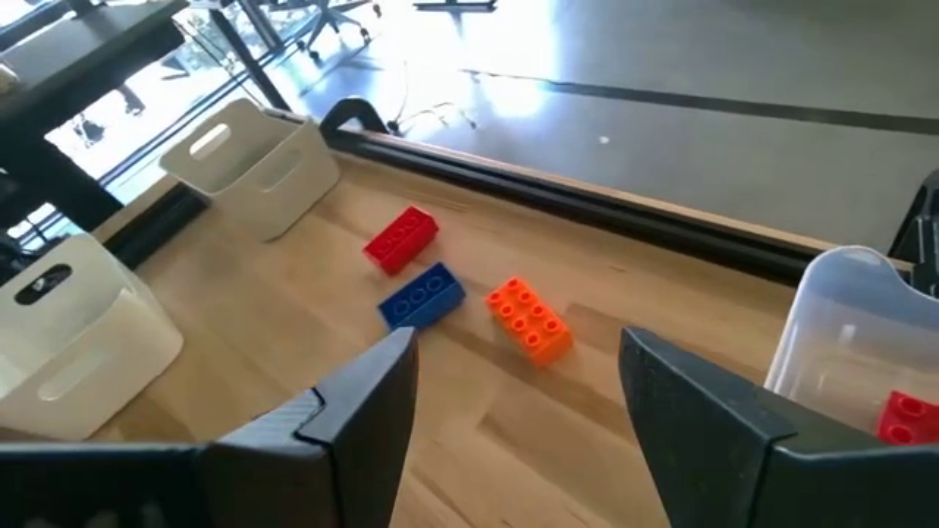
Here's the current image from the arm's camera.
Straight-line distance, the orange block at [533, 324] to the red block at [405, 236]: sixteen centimetres.
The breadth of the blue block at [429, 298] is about four centimetres.
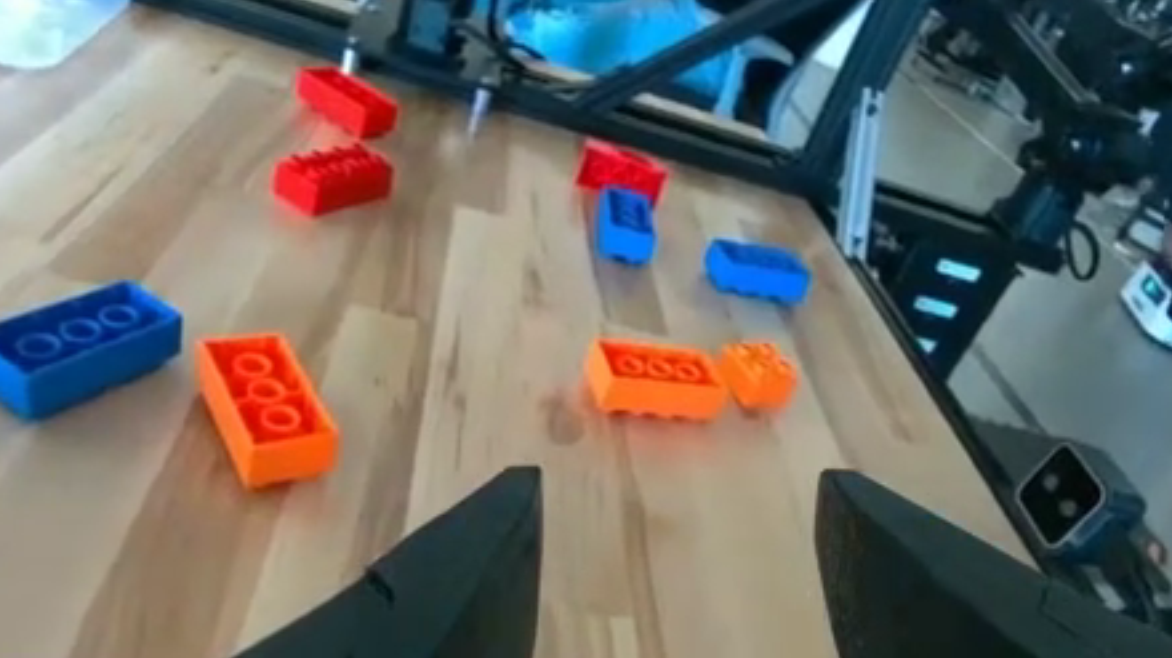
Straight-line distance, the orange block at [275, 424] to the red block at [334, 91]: thirty-five centimetres.
